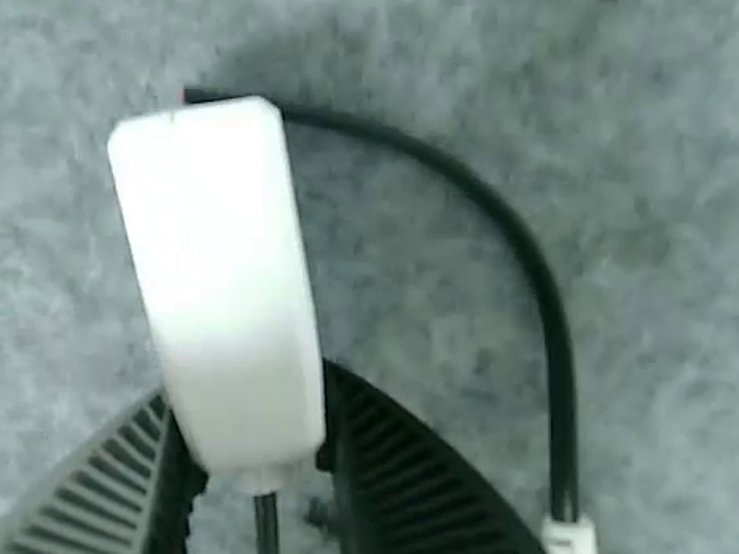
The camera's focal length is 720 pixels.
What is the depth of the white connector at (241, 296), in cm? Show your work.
Actual size ≈ 2.1 cm
Edge pixels: (148, 317), (308, 282)
Apparent size = √((308 − 148)² + (317 − 282)²) = 164 px
Depth = focal length × actual size / apparent size = 720 × 2.1 / 164 = 9.2 cm
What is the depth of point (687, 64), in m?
0.132
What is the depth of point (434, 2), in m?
0.126
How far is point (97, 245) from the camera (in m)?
0.134
